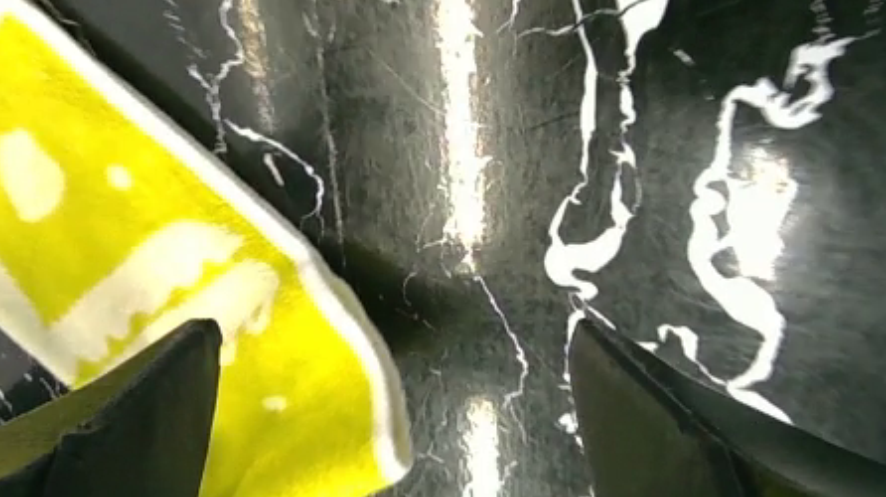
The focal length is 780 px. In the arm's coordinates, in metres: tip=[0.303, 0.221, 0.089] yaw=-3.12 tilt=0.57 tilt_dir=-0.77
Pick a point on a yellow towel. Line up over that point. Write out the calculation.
Yellow towel: at (24, 179)
Spot straight below the gripper: (520, 179)
Gap right in the image ≈ -0.180 m
Gap up in the image ≈ -0.024 m
Image right, in the arm's axes = (cos(yaw), sin(yaw)) = (cos(-3.12), sin(-3.12)) = (-1.000, -0.022)
Image up, in the arm's axes = (-sin(yaw), cos(yaw)) = (0.022, -1.000)
Move = gap right * image right + gap up * image up = -0.180 * (-1.000, -0.022) + (-0.024) * (0.022, -1.000) = (0.179, 0.028) m
New position = tip + move = (0.303, 0.221) + (0.179, 0.028) = (0.482, 0.249) m
Length of the move = sqrt(0.179^2 + 0.028^2) = 0.181 m
Lined up before moving (within 0.02 m)? 0.181 >= 0.02, so no
